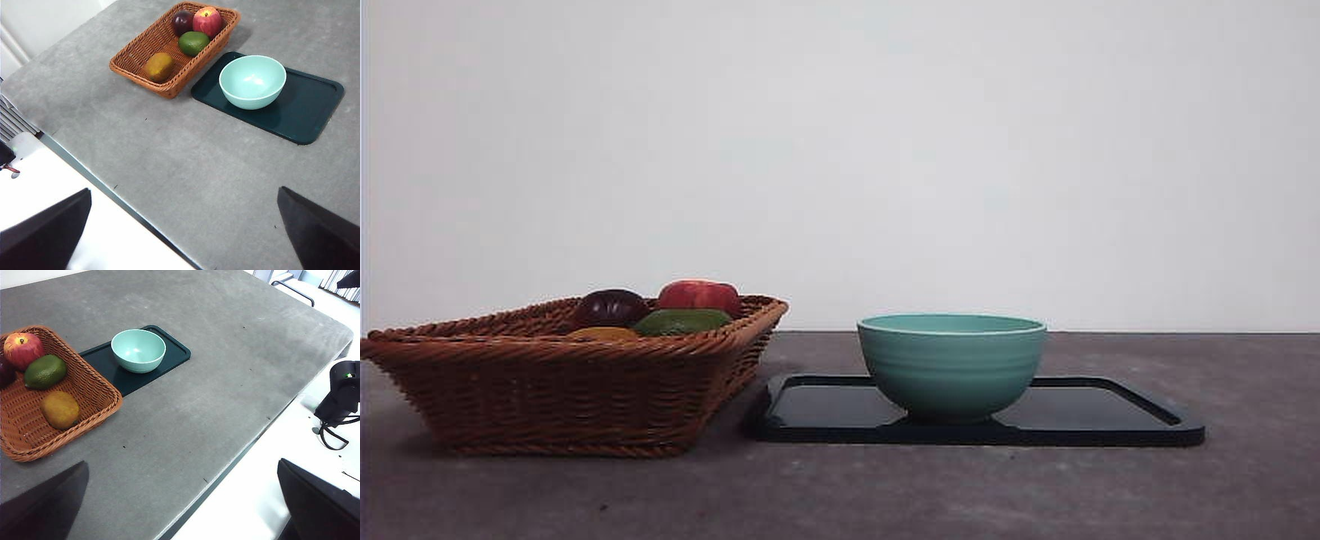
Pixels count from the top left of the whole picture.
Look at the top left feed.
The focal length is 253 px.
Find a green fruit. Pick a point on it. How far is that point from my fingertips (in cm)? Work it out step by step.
Where the fingertips would meet: at (186, 195), depth ≈ 12.3 cm
Green fruit: at (193, 41), depth ≈ 56.8 cm
Forward = object depth - fingertip depth = 56.8 - 12.3 = 44.5 cm
Right of the fingertips ≈ 2.0 cm
Down from the fingertips ≈ -23.6 cm
Distance = √(forward² + right² + down²) = √(44.5² + 2.0² + (-23.6)²) = 50.4 cm
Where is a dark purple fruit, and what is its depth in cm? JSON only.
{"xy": [183, 23], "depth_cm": 61.1}
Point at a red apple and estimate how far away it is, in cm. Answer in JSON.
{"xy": [207, 21], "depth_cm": 57.9}
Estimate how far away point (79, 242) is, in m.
0.409
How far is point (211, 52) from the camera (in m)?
0.575
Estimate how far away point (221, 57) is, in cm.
60.3
